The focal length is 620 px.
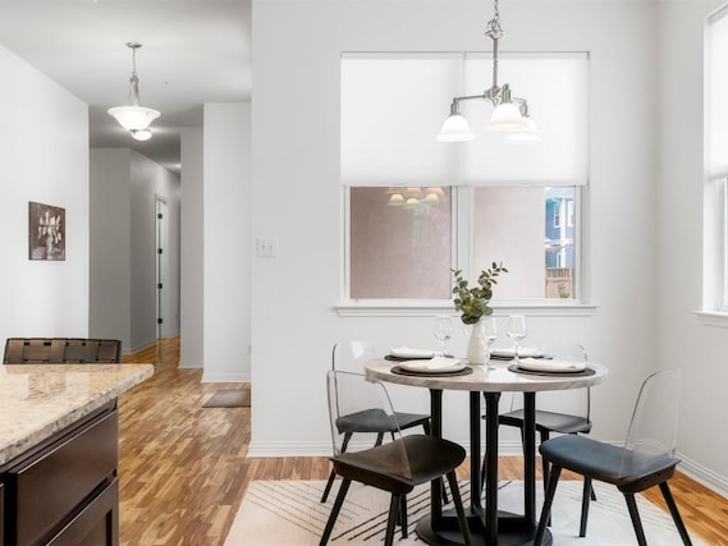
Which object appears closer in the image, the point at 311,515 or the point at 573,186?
the point at 311,515

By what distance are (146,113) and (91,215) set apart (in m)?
4.74

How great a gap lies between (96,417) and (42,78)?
196 inches

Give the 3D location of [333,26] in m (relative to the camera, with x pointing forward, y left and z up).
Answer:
(3.83, 0.19, 1.52)

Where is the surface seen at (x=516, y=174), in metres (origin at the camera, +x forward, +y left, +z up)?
(3.94, -0.96, 0.62)

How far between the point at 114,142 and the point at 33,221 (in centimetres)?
321

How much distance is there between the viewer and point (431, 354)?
2.80 m

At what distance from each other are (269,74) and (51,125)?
2.92m

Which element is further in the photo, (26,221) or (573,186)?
(26,221)

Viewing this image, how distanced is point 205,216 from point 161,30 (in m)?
2.37

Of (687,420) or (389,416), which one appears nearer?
(389,416)

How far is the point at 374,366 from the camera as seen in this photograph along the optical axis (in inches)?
104

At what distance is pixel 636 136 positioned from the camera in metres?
3.88

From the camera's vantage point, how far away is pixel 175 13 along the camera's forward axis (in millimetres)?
4219

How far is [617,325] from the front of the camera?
3886mm

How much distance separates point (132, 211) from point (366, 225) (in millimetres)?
5594

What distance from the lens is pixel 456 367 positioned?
2459 mm

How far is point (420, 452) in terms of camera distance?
92.7 inches

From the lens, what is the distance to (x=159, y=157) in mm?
9417

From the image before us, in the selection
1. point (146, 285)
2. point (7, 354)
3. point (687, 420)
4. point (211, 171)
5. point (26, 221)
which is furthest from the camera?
point (146, 285)

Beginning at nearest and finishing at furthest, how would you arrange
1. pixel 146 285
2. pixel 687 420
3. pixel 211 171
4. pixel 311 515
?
pixel 311 515
pixel 687 420
pixel 211 171
pixel 146 285

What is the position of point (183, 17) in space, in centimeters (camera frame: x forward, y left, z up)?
(428, 125, 177)

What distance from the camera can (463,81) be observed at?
12.8 ft
